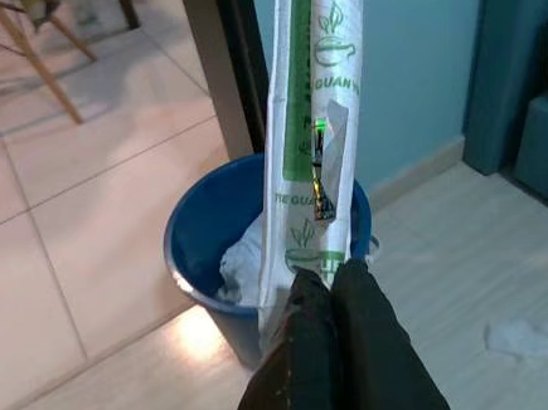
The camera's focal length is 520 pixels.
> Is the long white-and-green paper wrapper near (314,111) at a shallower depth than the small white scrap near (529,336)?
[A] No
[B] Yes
[B]
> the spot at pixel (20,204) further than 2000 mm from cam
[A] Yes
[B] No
[B]
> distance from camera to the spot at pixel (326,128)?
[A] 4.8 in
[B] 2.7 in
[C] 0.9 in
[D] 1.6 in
[A]
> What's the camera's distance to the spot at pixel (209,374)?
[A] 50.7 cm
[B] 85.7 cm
[B]
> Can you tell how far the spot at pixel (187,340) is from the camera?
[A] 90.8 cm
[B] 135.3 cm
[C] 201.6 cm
[A]
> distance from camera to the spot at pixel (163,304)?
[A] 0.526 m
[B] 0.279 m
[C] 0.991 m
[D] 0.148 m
[C]
